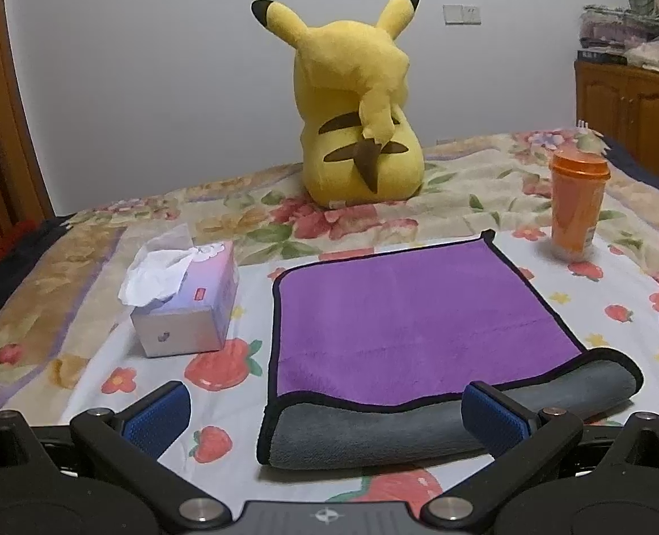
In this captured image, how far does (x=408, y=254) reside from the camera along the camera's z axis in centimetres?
54.6

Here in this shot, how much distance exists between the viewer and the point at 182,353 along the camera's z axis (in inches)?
16.34

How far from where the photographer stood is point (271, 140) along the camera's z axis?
1.69 m

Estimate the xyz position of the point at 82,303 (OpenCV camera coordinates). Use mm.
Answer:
(-370, 50, 555)

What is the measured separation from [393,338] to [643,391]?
24.5cm

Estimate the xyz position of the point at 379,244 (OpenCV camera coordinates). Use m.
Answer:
(0.075, -0.035, 0.633)

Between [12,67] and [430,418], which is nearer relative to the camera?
[430,418]

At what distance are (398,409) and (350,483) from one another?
2.71 inches

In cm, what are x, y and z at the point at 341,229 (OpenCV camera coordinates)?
(1.9, -6.3, 69.8)

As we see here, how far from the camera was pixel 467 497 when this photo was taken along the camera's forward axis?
61mm

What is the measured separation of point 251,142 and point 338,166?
107.1cm

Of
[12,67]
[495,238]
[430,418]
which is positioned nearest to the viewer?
[430,418]

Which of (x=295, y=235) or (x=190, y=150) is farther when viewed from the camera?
(x=190, y=150)

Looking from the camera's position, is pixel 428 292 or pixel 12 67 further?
pixel 12 67

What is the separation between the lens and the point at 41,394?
383 mm

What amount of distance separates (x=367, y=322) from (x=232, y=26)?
1.52m

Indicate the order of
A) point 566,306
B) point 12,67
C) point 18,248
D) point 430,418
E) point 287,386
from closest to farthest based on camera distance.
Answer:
point 430,418, point 287,386, point 566,306, point 18,248, point 12,67

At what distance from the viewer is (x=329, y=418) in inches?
11.29

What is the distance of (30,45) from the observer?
4.340 ft

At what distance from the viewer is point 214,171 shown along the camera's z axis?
1730 millimetres

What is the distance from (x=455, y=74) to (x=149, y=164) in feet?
4.51

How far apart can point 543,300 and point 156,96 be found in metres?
1.66

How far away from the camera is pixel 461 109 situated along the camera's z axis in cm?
171.5
